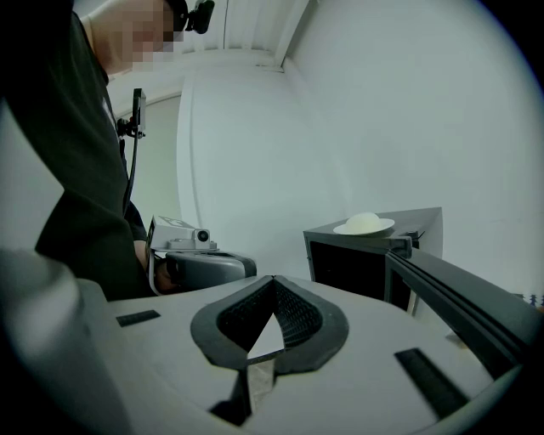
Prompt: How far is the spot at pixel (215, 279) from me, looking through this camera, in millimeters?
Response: About 93 millimeters.

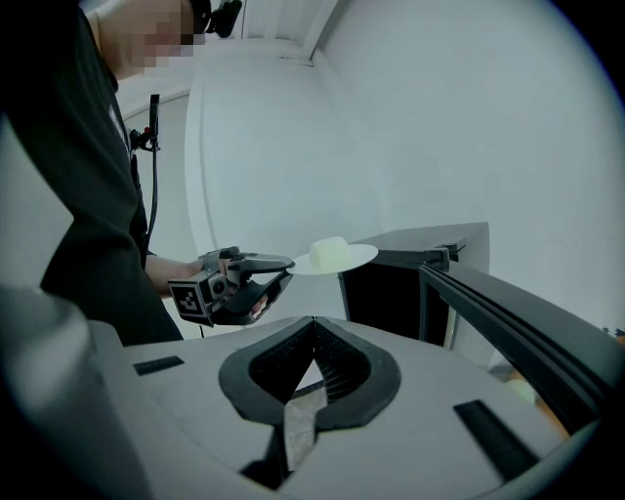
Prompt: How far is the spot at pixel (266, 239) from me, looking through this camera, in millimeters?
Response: About 747 millimeters.

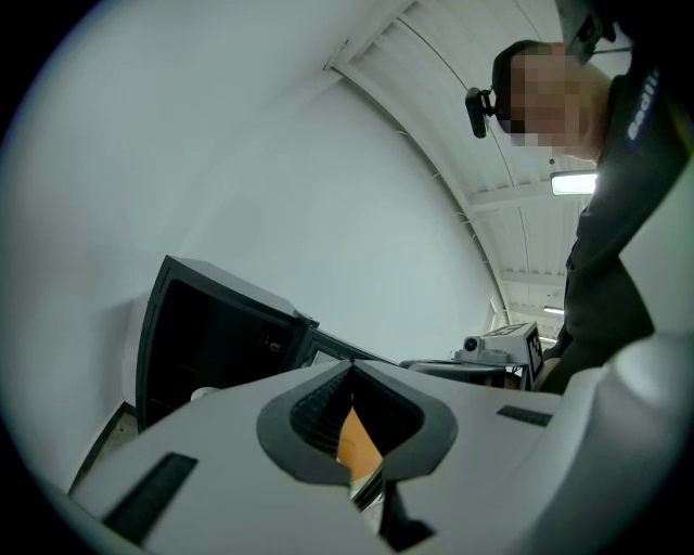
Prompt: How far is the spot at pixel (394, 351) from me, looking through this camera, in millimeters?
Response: About 1268 millimeters.

